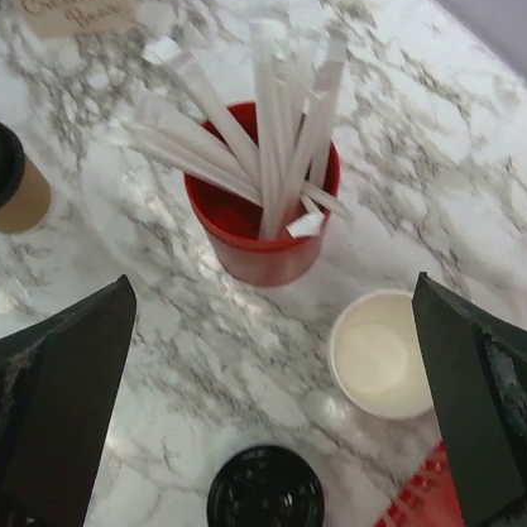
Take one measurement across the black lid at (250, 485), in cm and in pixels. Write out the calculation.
Physical size ≈ 8.5 cm
Edge pixels: (211, 485), (320, 485)
Apparent size = 320 − 211 = 109 px
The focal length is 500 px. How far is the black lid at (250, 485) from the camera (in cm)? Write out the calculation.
Depth = focal length × physical size ÷ apparent size = 500 × 8.5 ÷ 109 = 39.0 cm
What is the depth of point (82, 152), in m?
0.501
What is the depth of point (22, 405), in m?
0.088
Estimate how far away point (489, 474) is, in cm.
9.4
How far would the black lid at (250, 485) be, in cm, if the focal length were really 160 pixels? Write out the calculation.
Depth = focal length × physical size ÷ apparent size = 160 × 8.5 ÷ 109 = 12.5 cm
